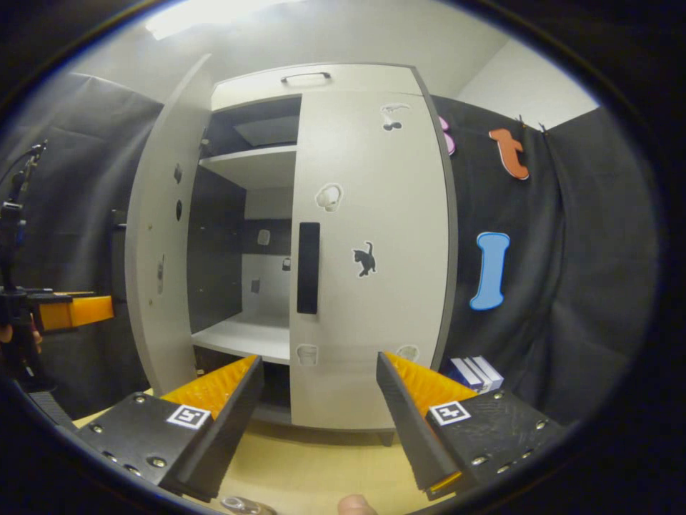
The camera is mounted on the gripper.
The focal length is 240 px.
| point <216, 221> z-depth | 0.497 meters |
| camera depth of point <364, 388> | 0.347 meters |
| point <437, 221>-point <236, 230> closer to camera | point <437, 221> |
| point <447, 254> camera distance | 0.336 meters |
